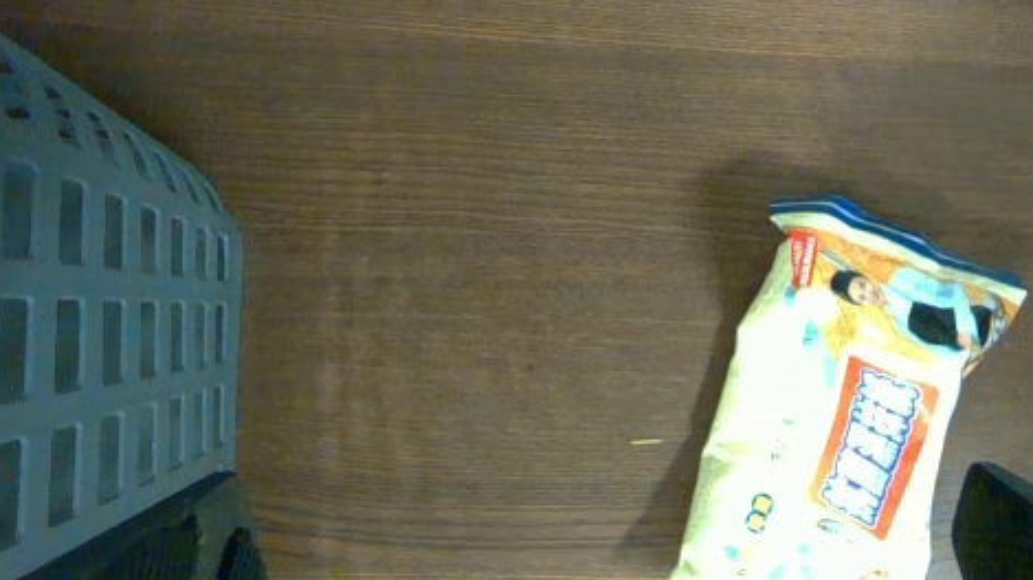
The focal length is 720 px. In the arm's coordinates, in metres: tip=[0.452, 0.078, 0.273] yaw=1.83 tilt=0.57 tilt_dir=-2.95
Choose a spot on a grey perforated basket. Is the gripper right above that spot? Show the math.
Grey perforated basket: pixel (71, 236)
Going straight down, the gripper lands at: (584, 380)
Error right in the image: about -0.148 m
Error up in the image: about 0.050 m
Image right, in the arm's axes = (cos(yaw), sin(yaw)) = (cos(1.83), sin(1.83)) = (-0.256, 0.967)
Image up, in the arm's axes = (-sin(yaw), cos(yaw)) = (-0.967, -0.256)
Move = error right * image right + error up * image up = -0.148 * (-0.256, 0.967) + 0.050 * (-0.967, -0.256) = (-0.010, -0.156) m
Target = tip + move = (0.452, 0.078) + (-0.010, -0.156) = (0.442, -0.078) m
Distance to move = sqrt((-0.010)^2 + (-0.156)^2) = 0.156 m
Lined up (within 0.02 m)? 0.156 >= 0.02, so no
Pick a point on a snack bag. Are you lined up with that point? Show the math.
Snack bag: pixel (878, 319)
Going straight down, the gripper lands at: (584, 380)
Error right in the image: about 0.139 m
Error up in the image: about 0.032 m
Image right, in the arm's axes = (cos(yaw), sin(yaw)) = (cos(1.83), sin(1.83)) = (-0.256, 0.967)
Image up, in the arm's axes = (-sin(yaw), cos(yaw)) = (-0.967, -0.256)
Move = error right * image right + error up * image up = 0.139 * (-0.256, 0.967) + 0.032 * (-0.967, -0.256) = (-0.067, 0.126) m
Target = tip + move = (0.452, 0.078) + (-0.067, 0.126) = (0.385, 0.204) m
Distance to move = sqrt((-0.067)^2 + 0.126^2) = 0.143 m
Lined up (within 0.02 m)? 0.143 >= 0.02, so no
